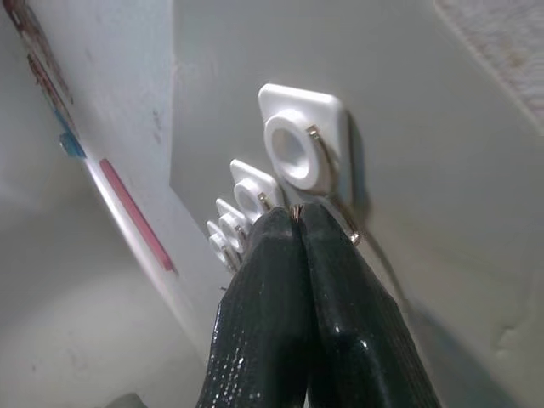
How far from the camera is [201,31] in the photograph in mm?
141

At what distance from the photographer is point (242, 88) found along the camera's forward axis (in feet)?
0.444

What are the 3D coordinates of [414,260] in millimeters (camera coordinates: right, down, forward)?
(42, 19, 103)

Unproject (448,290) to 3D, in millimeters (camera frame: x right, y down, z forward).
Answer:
(49, 26, 96)

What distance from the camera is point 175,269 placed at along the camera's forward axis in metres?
0.645

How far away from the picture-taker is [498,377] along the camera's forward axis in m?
0.097

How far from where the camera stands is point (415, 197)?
0.090m

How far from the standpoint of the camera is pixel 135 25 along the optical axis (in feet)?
0.688

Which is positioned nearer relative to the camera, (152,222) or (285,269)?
(285,269)

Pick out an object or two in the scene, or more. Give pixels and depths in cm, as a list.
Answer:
- hook (301, 148): 11.7 cm

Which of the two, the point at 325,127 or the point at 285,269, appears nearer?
the point at 285,269

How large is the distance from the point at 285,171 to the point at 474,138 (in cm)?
6.6

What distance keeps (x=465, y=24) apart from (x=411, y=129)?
2.4cm

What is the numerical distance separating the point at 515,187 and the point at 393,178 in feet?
0.098

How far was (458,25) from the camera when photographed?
63 millimetres

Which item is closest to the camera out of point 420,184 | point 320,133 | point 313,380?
point 313,380

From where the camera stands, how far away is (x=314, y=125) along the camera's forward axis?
107mm

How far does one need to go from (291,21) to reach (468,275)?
0.082 meters
